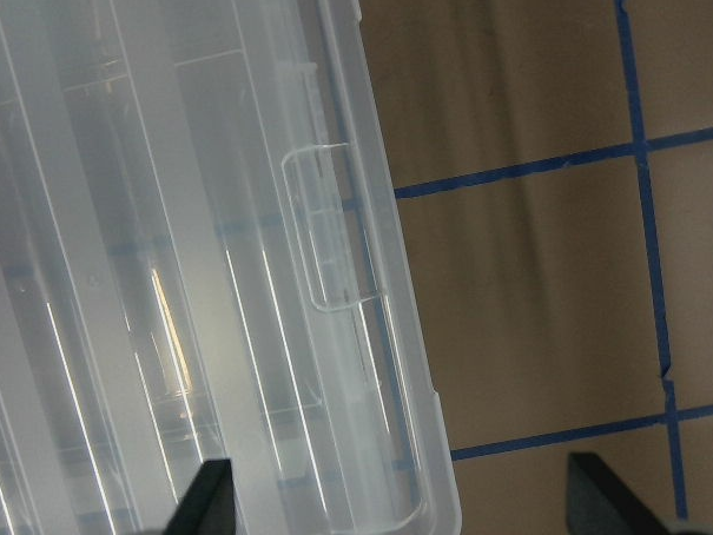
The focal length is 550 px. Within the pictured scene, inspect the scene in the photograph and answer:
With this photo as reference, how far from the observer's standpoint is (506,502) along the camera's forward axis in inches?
19.75

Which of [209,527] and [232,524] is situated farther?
[232,524]

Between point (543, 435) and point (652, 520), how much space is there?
1.342 ft

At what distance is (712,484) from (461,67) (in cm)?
43.6

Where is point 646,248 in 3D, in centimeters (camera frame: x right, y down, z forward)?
(24.8, -1.7, 46.8)

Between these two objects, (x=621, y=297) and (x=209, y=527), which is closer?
(x=209, y=527)

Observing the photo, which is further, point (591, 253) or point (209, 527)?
point (591, 253)

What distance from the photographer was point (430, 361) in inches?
19.08

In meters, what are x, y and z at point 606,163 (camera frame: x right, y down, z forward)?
(0.209, -0.087, 0.459)

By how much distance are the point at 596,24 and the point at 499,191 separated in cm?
15.4

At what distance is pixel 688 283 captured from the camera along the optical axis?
471mm

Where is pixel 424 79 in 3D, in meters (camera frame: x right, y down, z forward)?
(0.056, -0.155, 0.454)

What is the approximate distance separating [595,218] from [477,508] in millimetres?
281

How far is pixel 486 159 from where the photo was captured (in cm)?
46.1

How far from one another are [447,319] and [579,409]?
0.474ft

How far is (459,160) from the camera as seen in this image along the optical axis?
462 mm

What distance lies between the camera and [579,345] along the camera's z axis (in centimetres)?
48.1

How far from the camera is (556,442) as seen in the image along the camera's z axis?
494 millimetres

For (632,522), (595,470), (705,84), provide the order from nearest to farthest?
(632,522) < (595,470) < (705,84)

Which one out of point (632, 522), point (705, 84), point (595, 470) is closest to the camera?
point (632, 522)

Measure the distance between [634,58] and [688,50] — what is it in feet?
0.15

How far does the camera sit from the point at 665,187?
461 millimetres

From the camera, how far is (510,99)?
0.45m
